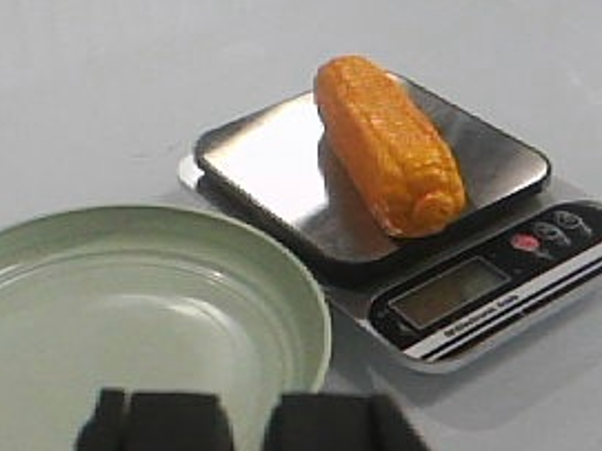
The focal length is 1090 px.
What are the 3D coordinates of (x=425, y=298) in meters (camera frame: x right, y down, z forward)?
(0.053, 0.031, 0.471)

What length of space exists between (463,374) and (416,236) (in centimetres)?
6.2

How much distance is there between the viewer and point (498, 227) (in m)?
0.512

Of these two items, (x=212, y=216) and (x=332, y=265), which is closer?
(x=332, y=265)

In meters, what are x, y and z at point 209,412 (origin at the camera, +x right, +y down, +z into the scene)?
(-0.009, 0.018, 0.106)

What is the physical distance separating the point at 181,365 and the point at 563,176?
0.245 metres

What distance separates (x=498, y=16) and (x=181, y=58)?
220mm

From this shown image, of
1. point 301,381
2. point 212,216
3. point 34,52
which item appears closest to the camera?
point 301,381

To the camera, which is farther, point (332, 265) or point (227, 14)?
point (227, 14)

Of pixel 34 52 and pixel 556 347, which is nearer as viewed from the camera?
pixel 556 347

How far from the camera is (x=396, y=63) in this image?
70.5 centimetres

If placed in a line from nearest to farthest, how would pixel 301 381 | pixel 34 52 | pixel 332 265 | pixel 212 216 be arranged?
1. pixel 301 381
2. pixel 332 265
3. pixel 212 216
4. pixel 34 52

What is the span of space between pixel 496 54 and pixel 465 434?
1.101 ft

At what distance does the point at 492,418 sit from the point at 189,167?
0.206 meters

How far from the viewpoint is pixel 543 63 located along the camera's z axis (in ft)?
2.292

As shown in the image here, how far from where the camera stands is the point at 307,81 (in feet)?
2.261

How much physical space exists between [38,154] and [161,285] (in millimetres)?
163

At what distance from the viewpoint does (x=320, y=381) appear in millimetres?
429

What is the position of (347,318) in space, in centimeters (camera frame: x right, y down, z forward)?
(2.0, 4.0, 46.7)

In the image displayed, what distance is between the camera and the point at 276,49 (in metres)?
0.725

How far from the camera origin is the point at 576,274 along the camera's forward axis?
0.485 metres

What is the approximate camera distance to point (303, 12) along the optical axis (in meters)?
0.772

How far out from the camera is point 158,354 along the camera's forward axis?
471mm
